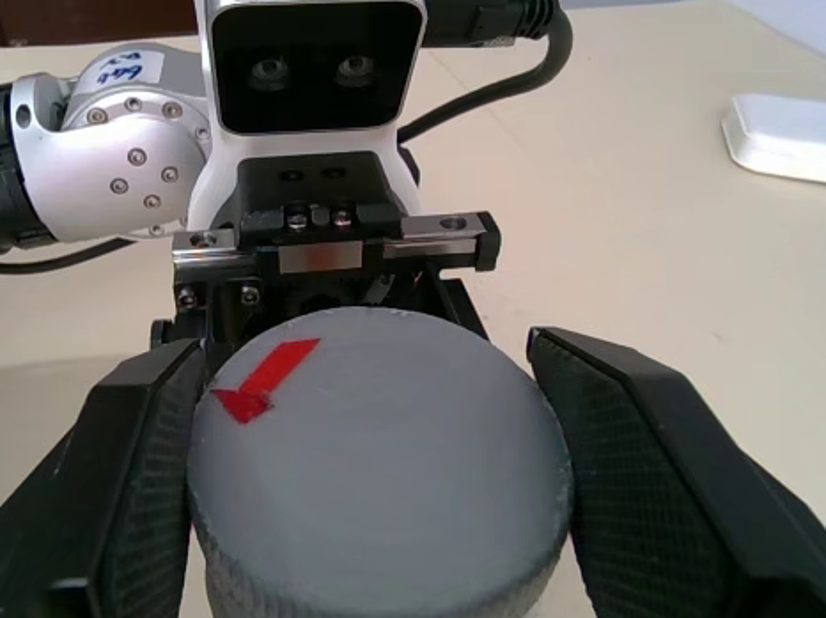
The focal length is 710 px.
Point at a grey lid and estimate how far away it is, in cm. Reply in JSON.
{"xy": [383, 517], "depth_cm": 7.9}
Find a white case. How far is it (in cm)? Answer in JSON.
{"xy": [777, 149], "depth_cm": 55.7}
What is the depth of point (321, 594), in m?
0.07
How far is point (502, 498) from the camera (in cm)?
8.2
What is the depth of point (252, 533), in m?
0.08
